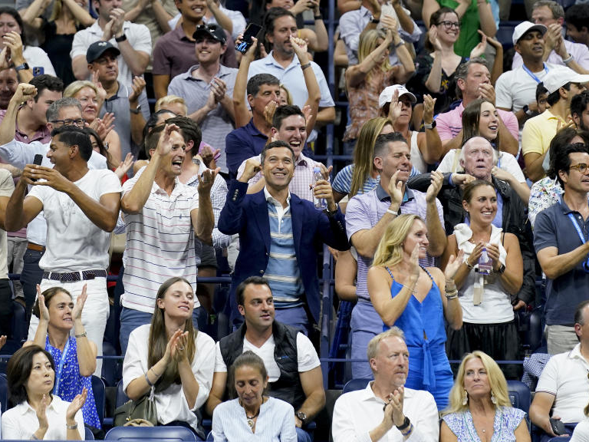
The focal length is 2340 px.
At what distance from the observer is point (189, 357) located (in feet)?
43.3

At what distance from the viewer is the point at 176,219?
14.5 meters

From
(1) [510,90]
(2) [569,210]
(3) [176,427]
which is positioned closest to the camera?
(3) [176,427]

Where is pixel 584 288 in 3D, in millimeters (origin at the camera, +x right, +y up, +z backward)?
(1785, -414, -14438)

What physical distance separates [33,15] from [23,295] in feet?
17.5

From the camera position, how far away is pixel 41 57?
2018cm

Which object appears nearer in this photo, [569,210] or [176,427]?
[176,427]

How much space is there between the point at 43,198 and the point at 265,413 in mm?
2884

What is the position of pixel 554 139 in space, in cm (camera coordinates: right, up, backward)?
(174, 55, -1564)

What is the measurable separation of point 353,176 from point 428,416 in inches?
136

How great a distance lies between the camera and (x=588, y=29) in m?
22.3

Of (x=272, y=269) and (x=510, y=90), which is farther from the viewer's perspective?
(x=510, y=90)

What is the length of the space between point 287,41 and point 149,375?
649 cm

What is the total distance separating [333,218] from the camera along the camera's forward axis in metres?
14.3

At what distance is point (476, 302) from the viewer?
1437 cm

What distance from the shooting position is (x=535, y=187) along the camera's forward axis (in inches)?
608

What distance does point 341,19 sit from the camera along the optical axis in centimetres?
2161

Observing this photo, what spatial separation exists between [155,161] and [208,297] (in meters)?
2.35

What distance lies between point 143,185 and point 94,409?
1.53m

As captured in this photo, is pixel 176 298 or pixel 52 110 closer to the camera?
pixel 176 298

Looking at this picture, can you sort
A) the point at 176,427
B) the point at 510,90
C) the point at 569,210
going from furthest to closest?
1. the point at 510,90
2. the point at 569,210
3. the point at 176,427

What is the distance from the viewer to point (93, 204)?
551 inches

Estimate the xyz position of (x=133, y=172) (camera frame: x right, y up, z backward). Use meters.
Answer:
(-1.27, 0.38, -18.45)
